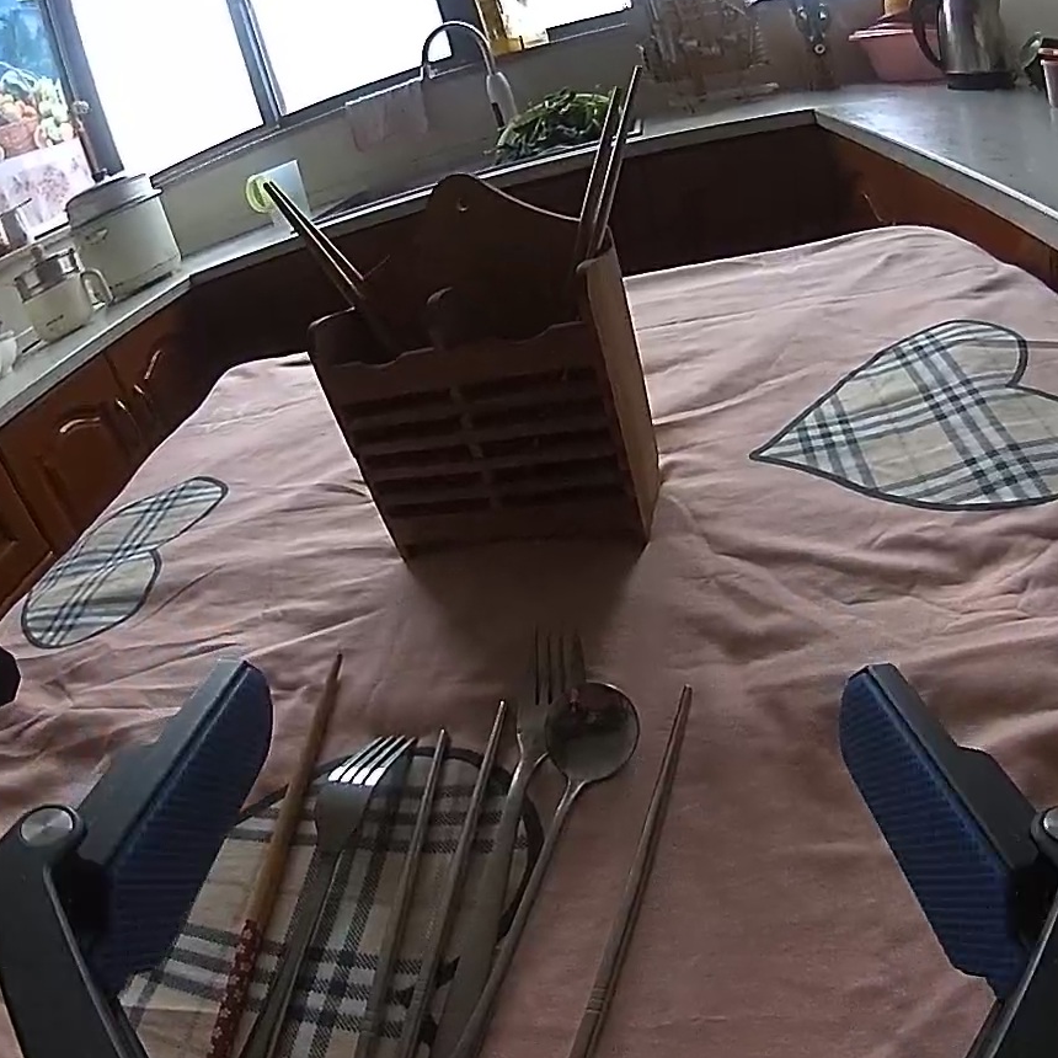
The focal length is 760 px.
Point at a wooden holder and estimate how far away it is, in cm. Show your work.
Position in the image: (489, 437)
Opposite edges: (443, 181), (508, 537)
Size in the image = √((508 - 443)² + (537 - 181)²) = 362 px
True size ≈ 18.9 cm
Distance = focal length × true size / size in the image = 760 × 18.9 / 362 = 39.7 cm
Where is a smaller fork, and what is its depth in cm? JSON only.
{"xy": [359, 775], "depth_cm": 27.5}
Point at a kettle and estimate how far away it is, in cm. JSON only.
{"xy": [954, 20], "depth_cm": 117.4}
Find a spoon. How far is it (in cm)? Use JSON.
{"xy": [592, 737], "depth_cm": 25.5}
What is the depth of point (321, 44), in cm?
202.2
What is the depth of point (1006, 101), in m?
1.015
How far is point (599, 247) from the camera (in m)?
0.357
